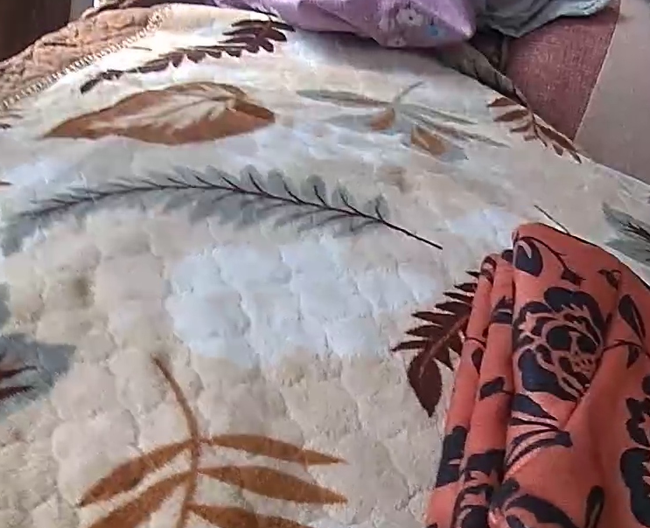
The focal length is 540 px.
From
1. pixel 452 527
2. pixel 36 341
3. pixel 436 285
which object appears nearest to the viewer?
pixel 452 527

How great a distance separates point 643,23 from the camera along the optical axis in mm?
499

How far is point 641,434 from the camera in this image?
15.3 centimetres

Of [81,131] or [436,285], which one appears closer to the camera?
[436,285]

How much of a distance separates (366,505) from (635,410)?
10.2cm

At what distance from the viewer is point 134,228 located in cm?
27.2

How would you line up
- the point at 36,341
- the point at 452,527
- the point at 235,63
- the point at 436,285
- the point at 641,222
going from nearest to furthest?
the point at 452,527, the point at 36,341, the point at 436,285, the point at 641,222, the point at 235,63

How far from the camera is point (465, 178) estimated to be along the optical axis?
37.3 centimetres

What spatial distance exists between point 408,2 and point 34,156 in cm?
35.1

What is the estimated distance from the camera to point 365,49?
0.520 meters

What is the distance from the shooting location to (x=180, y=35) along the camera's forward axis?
52.5 cm

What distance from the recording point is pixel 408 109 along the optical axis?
465mm

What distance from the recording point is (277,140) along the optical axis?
1.211 ft

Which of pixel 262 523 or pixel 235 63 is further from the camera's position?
pixel 235 63

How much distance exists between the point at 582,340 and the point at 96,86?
427 millimetres

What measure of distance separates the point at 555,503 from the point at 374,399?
0.098 meters

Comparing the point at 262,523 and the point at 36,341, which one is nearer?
the point at 262,523

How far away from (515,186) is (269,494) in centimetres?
31.9

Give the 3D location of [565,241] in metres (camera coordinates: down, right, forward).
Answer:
(-0.013, 0.107, 0.226)

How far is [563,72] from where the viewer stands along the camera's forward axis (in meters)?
0.528

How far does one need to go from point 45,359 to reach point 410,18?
44.0 centimetres

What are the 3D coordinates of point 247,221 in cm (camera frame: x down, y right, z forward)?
(-2.4, -4.2, 29.1)

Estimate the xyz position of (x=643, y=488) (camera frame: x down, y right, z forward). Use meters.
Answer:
(0.068, 0.100, 0.136)
